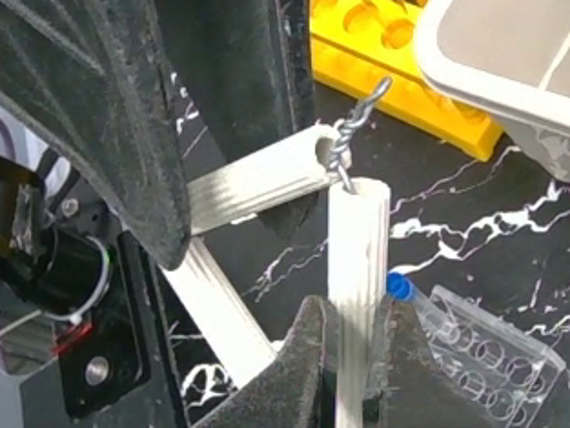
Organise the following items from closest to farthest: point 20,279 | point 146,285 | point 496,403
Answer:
1. point 496,403
2. point 20,279
3. point 146,285

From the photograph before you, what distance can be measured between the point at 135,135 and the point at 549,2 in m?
0.325

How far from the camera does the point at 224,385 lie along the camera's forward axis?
52.1cm

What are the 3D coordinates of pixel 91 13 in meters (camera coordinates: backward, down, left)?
(-0.138, -0.033, 0.031)

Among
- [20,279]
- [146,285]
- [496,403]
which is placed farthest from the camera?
[146,285]

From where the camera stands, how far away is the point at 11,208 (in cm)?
52.7

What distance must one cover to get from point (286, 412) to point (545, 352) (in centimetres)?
33.1

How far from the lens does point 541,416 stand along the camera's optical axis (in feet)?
1.315

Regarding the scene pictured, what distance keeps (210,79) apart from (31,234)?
1.295ft

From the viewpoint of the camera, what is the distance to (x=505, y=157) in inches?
18.64

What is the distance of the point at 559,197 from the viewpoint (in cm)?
44.4

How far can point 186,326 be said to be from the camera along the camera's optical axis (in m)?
0.559

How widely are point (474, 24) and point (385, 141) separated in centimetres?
16.7

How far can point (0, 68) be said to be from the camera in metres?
0.167

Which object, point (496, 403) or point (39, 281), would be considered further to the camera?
point (39, 281)

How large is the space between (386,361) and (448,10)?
0.922 ft

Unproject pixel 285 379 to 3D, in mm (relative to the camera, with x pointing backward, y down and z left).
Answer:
(-100, 21, 0)

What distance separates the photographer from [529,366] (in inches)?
16.07

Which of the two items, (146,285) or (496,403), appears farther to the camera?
(146,285)

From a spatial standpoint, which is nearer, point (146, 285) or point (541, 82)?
point (541, 82)

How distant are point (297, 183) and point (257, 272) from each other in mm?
406

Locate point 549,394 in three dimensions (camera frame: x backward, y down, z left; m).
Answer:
(-0.402, 0.096, -0.140)

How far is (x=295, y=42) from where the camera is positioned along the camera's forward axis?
15.4 centimetres
